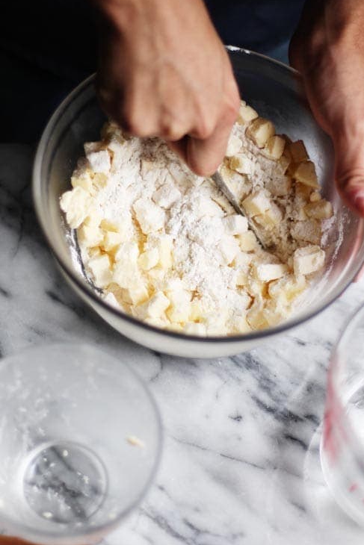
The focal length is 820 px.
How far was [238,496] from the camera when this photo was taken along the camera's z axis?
883mm

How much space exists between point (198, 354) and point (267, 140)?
27 centimetres

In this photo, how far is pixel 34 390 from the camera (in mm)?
867

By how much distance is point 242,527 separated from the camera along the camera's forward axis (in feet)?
2.86

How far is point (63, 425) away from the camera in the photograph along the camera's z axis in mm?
894

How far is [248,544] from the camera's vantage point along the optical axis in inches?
34.0

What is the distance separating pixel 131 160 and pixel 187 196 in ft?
0.25

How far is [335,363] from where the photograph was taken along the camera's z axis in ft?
2.72

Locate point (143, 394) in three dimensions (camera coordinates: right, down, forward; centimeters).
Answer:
(-4, 12, 83)

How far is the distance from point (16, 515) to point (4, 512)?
4 centimetres

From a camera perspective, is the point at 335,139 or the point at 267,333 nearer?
the point at 267,333

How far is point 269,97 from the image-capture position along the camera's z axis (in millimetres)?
1016

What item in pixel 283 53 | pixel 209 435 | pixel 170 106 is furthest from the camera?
pixel 283 53

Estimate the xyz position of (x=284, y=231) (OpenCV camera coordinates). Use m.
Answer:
(0.12, -0.05, 0.96)

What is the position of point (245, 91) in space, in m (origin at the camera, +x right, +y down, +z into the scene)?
(0.08, -0.23, 1.03)

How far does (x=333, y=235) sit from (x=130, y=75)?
1.08 feet

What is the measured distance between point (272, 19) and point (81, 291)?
659 mm

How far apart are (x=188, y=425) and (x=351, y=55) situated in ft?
1.53

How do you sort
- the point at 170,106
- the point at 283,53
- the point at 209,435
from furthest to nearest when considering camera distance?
the point at 283,53
the point at 209,435
the point at 170,106

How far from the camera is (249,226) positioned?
0.96m

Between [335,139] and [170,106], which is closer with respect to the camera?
[170,106]

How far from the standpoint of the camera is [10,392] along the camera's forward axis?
0.85 m

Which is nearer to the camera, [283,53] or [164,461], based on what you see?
[164,461]
